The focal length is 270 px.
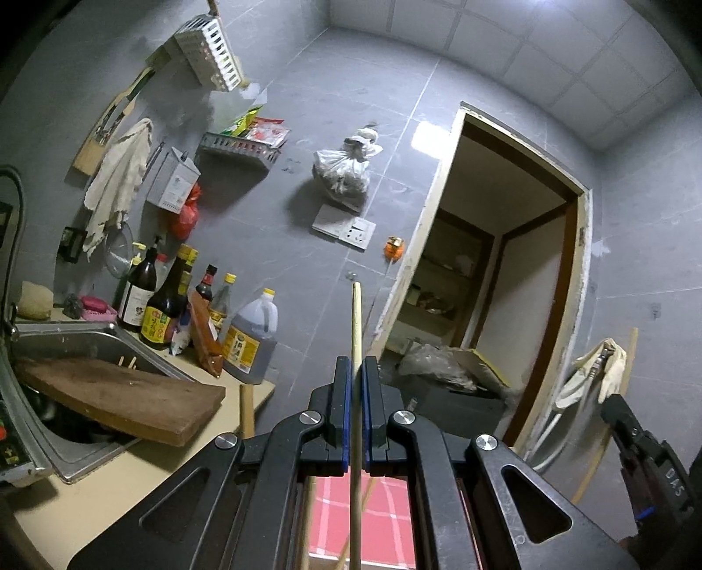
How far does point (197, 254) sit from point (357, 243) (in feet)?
1.61

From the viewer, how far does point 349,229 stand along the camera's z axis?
77.0cm

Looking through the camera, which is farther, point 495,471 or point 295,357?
point 295,357

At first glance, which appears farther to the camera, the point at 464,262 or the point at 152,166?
the point at 464,262

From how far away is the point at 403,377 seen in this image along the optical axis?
1.43 metres

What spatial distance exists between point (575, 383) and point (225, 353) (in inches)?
44.50

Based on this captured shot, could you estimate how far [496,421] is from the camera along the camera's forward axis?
1.15m

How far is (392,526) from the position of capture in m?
0.28

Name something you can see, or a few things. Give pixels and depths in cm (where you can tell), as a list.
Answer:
- pink cloth (385, 521): 28.5 cm
- thin stick (355, 323)

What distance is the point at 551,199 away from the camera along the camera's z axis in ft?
4.26

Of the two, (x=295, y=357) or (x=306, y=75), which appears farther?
(x=306, y=75)

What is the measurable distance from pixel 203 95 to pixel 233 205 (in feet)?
1.28

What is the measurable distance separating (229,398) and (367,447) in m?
0.55

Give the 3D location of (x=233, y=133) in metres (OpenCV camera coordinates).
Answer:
(-0.374, -0.508, 0.671)

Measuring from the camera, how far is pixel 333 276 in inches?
30.20

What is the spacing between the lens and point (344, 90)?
2.671ft

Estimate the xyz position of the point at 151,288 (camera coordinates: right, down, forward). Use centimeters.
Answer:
(-52.4, -2.0, 55.9)

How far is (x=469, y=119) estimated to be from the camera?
86.9 centimetres
